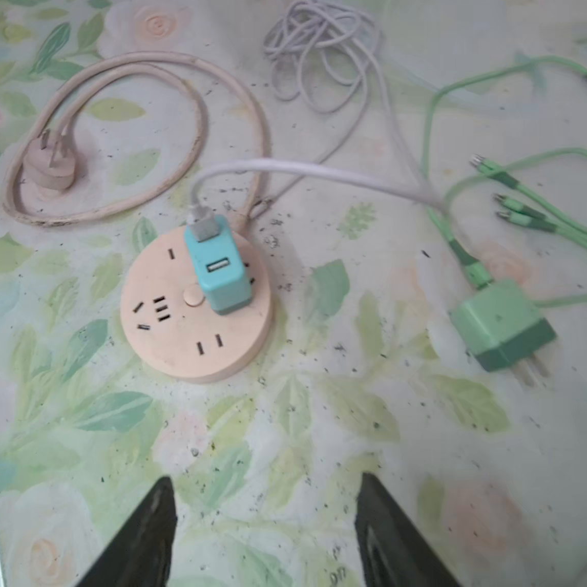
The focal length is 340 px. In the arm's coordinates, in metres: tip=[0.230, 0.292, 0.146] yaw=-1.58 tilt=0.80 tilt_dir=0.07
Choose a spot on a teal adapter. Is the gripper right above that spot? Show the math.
Teal adapter: at (220, 270)
Going straight down, the gripper lands at: (280, 454)
Error right in the image ≈ -0.028 m
Error up in the image ≈ 0.089 m
Image right, in the arm's axes = (cos(yaw), sin(yaw)) = (cos(-1.58), sin(-1.58)) = (-0.009, -1.000)
Image up, in the arm's axes = (-sin(yaw), cos(yaw)) = (1.000, -0.009)
Move = error right * image right + error up * image up = -0.028 * (-0.009, -1.000) + 0.089 * (1.000, -0.009) = (0.089, 0.027) m
Goal = tip + move = (0.230, 0.292) + (0.089, 0.027) = (0.319, 0.319) m
Length of the move = sqrt(0.089^2 + 0.027^2) = 0.093 m
Lined up (within 0.02 m)? 0.093 >= 0.02, so no
